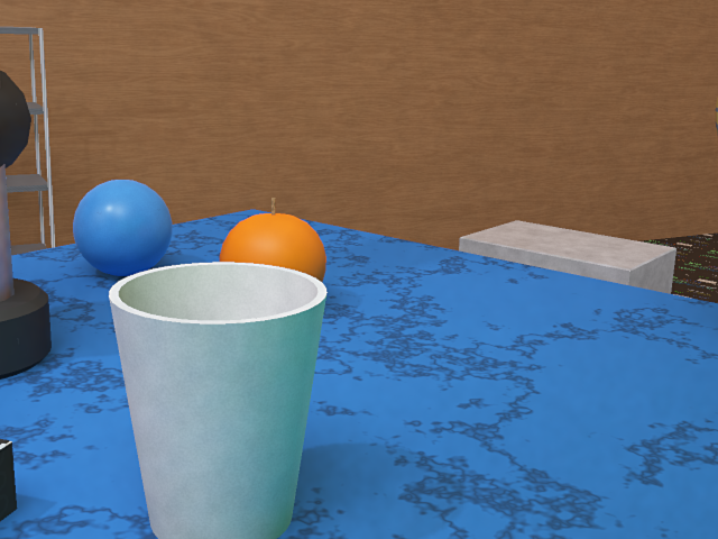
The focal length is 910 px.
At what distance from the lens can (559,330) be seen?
1.797 feet

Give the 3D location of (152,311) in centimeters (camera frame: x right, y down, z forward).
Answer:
(-7.5, 1.5, 32.8)

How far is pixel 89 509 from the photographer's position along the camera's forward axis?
33.3 centimetres

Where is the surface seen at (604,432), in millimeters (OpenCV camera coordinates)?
(111, 74, 410)

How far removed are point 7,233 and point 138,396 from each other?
201 mm

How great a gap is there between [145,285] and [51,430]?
0.364 feet

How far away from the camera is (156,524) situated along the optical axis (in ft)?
1.028

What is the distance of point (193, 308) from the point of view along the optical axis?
0.340 metres

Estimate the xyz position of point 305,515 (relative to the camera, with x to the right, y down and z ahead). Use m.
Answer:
(-0.020, 0.090, 0.333)

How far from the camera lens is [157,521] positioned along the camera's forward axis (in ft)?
1.023

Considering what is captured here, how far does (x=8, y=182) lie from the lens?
211.7 centimetres

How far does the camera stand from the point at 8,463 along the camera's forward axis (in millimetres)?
322

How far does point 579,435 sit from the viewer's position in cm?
40.7

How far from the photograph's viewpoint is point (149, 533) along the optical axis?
12.53 inches

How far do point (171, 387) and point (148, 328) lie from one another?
0.020 meters
